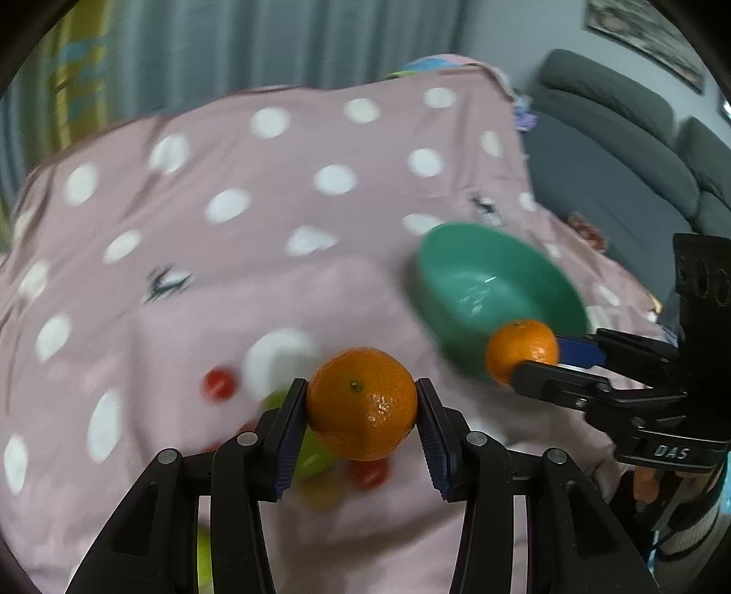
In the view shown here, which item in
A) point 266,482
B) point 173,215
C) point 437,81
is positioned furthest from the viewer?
point 437,81

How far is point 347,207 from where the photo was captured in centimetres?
45.0

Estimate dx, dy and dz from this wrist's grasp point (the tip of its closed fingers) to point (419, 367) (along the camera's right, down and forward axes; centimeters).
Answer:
(4.9, 1.3, 10.3)

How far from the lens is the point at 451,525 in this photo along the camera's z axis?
143 millimetres

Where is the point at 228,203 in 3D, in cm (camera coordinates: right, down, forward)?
(-22.3, -18.0, 40.3)

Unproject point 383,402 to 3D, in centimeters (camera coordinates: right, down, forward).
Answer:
(0.7, 3.2, 9.6)

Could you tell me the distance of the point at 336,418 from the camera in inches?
3.70

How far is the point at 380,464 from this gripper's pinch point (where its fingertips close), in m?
0.090

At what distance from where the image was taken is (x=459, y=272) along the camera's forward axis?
0.348m

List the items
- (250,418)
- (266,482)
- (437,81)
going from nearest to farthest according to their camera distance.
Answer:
1. (266,482)
2. (250,418)
3. (437,81)

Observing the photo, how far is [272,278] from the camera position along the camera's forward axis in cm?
28.5

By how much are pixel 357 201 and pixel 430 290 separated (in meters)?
0.303

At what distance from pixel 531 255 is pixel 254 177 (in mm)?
455

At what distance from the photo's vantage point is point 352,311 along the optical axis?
277 mm

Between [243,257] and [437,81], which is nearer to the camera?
[243,257]

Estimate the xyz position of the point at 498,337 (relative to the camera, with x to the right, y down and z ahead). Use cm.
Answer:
(7.4, 1.4, 14.0)

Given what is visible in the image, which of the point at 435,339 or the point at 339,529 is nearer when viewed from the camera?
the point at 339,529

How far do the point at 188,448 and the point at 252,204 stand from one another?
372mm

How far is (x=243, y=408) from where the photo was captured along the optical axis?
214mm

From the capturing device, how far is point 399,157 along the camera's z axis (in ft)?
1.699

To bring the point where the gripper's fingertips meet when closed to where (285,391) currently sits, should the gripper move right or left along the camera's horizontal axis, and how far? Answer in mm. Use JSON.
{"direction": "left", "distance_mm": 58}

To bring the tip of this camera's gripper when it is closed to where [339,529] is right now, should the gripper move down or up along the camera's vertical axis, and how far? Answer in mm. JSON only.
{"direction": "down", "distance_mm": 122}

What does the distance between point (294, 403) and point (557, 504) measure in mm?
92

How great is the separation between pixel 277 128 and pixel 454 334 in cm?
49.1

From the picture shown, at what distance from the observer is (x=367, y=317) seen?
271mm

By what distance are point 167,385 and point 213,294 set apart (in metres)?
0.105

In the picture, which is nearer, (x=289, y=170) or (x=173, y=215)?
(x=173, y=215)
